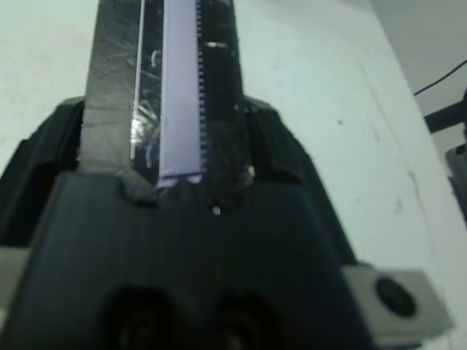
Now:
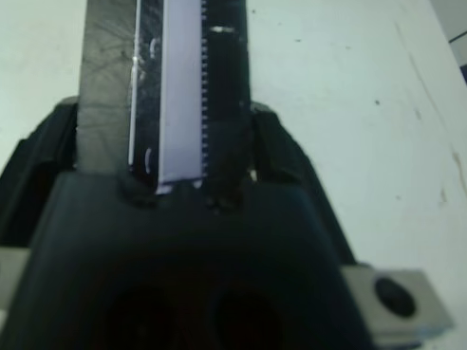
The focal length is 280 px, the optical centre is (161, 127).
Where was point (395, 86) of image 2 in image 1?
[356, 112]
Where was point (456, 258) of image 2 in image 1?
[411, 258]
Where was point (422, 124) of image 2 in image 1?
[380, 144]
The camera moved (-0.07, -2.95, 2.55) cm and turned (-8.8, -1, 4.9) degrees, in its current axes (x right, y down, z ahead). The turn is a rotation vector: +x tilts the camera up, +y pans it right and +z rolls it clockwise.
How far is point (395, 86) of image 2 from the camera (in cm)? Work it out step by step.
Match in image 1: (356, 112)
Lens distortion: small
Without the rotation = (356, 112) rotated by (8.8, 1, -4.9) degrees = (364, 50)
Disparity in y = 50 − 86 = -36 px
Pixels from centre = 50 − 127 = -77 px
Depth = (focal length × move down − pixels from centre × move ahead) ÷ disparity = (280 × (-2.95) − (-77) × 2.55) ÷ (-36) = (-826 − (-196.35)) ÷ (-36) = -629.65 ÷ (-36) = 17.5 cm
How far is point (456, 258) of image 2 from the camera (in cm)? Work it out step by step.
Match in image 1: (411, 258)
Lens distortion: too large to triangulate
Depth ≈ 13.8 cm
